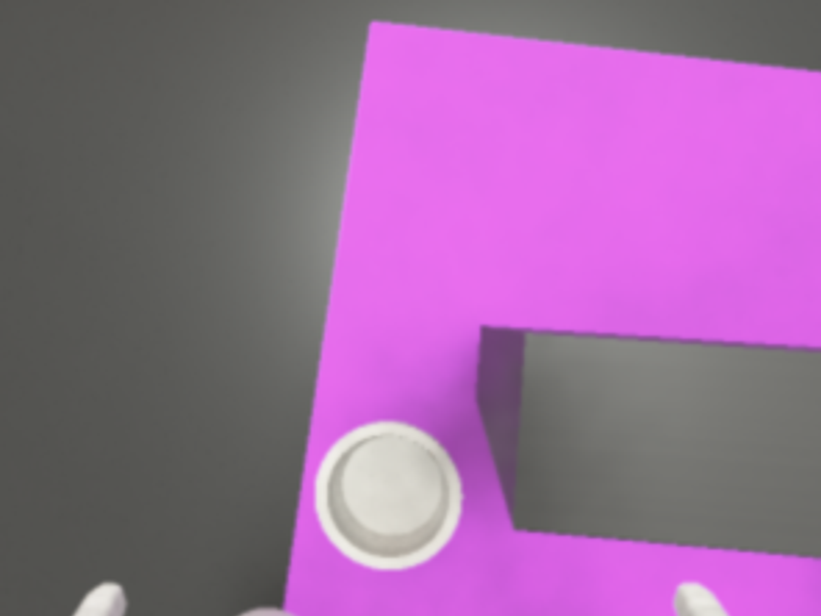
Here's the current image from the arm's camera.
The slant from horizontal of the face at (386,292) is 0 deg.
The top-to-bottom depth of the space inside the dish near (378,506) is 1.8 cm.
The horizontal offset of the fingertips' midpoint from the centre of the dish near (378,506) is 3.0 cm.
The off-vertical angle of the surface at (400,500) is 90 deg.
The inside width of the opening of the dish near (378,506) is 4.6 cm.
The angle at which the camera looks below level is 87 deg.
